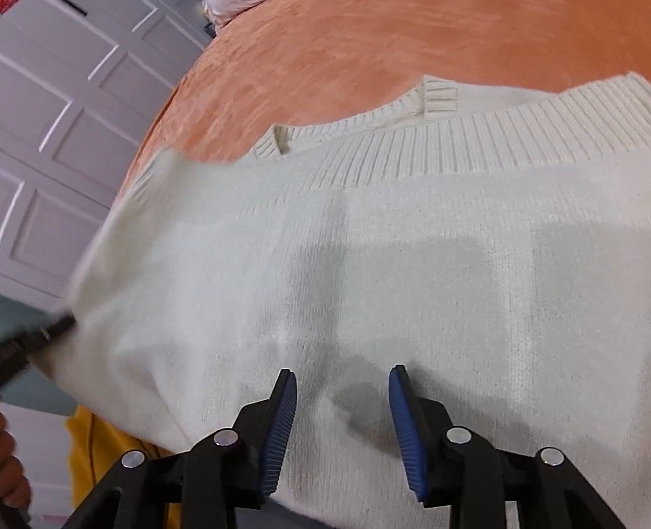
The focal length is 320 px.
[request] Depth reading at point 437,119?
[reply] 0.186 meters
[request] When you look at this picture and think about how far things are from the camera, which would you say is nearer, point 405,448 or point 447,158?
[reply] Point 405,448
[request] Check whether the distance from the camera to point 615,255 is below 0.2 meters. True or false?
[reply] True
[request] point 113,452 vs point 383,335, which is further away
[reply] Point 113,452
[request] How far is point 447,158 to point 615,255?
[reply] 0.103 meters
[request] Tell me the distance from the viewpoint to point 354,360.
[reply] 0.137 meters
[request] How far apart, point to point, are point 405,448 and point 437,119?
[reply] 0.191 meters
